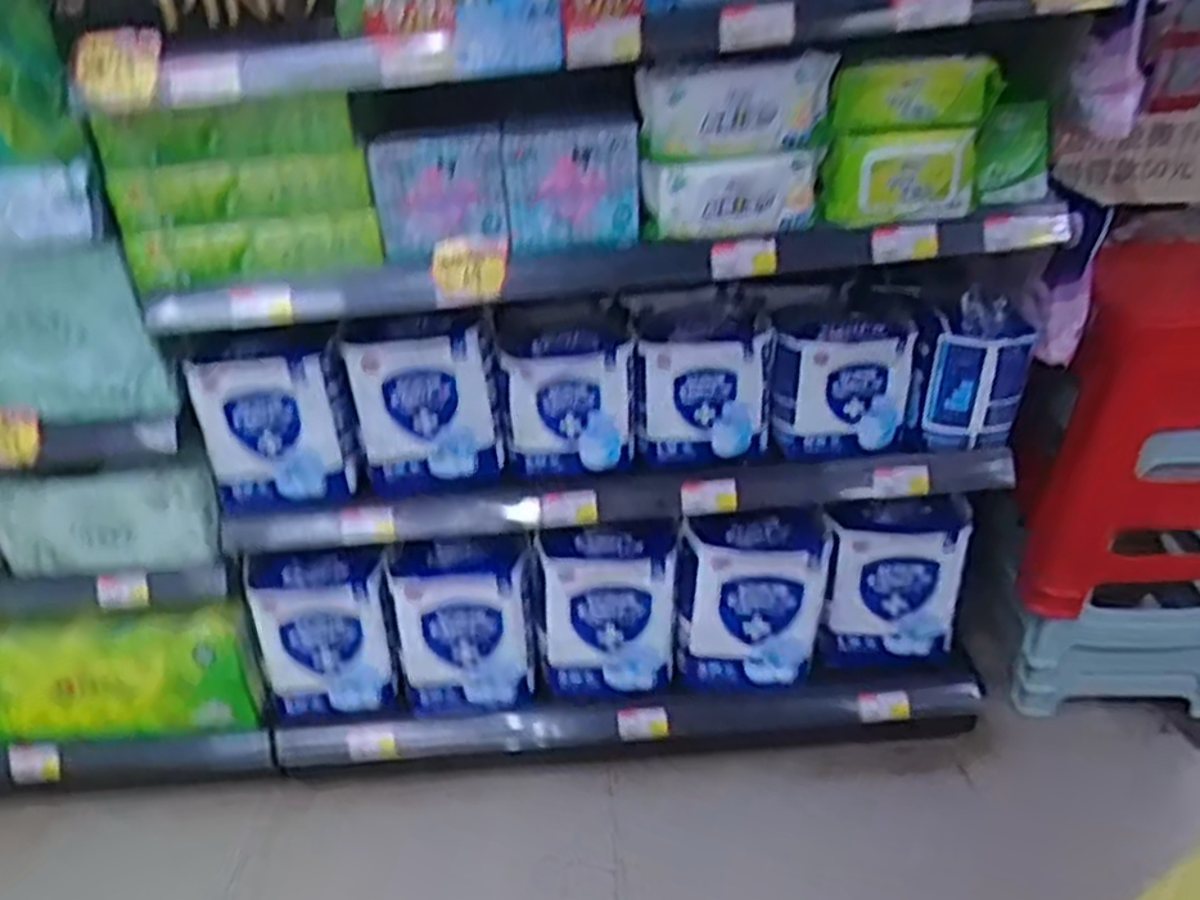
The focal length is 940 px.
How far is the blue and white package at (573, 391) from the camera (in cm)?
148.9
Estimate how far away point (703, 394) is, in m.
1.49
